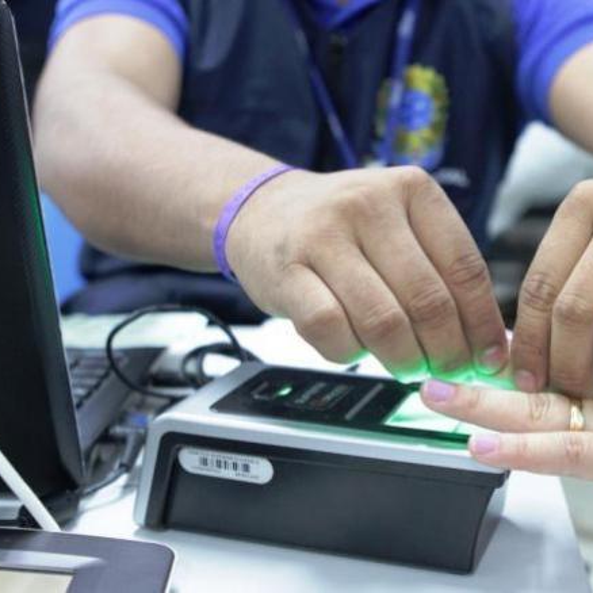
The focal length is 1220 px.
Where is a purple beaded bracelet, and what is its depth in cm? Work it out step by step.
Location: (234, 211)
Endpoints: (217, 266), (279, 165)
Size in the image = √((279 − 217)² + (266 − 165)²) = 119 px
Physical size ≈ 6.2 cm
Depth = focal length × physical size ÷ size in the image = 1220 × 6.2 ÷ 119 = 63.6 cm
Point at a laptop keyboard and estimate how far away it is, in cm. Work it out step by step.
Location: (103, 386)
Endpoints: (81, 447), (127, 348)
Size in the image = √((127 − 81)² + (447 − 348)²) = 109 px
Physical size ≈ 6.1 cm
Depth = focal length × physical size ÷ size in the image = 1220 × 6.1 ÷ 109 = 68.3 cm
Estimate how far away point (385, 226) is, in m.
0.596
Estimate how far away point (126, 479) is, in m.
0.628
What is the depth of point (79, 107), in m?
0.818
